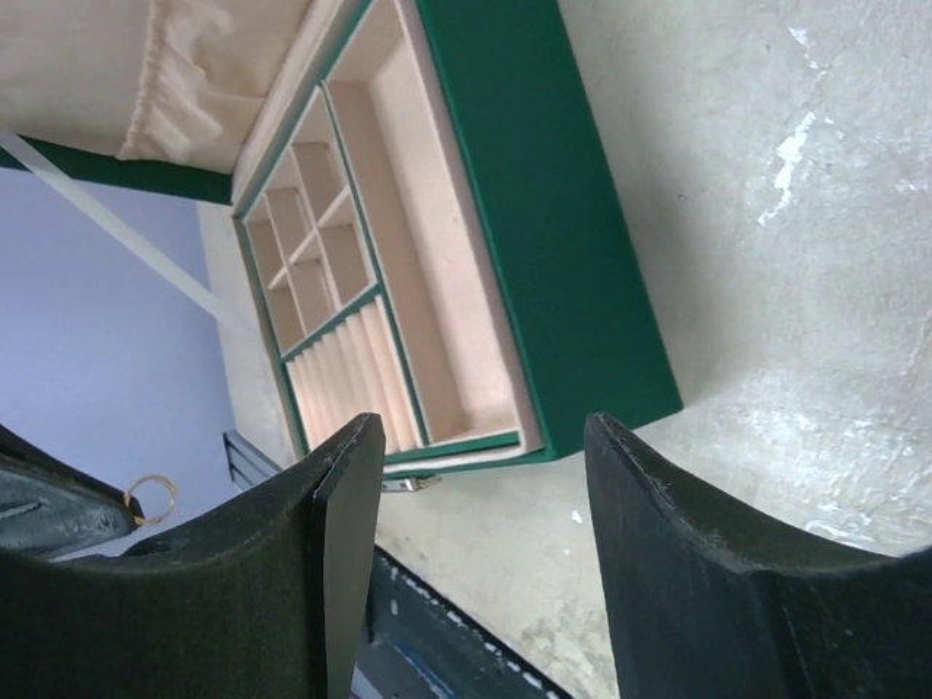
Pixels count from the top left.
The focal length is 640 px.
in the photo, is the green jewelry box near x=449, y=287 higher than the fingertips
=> yes
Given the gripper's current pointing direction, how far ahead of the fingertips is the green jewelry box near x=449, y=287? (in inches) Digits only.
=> 3.5
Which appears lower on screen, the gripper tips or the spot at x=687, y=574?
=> the spot at x=687, y=574
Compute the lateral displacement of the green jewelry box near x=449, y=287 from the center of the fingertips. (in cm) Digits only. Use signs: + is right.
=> -1.3
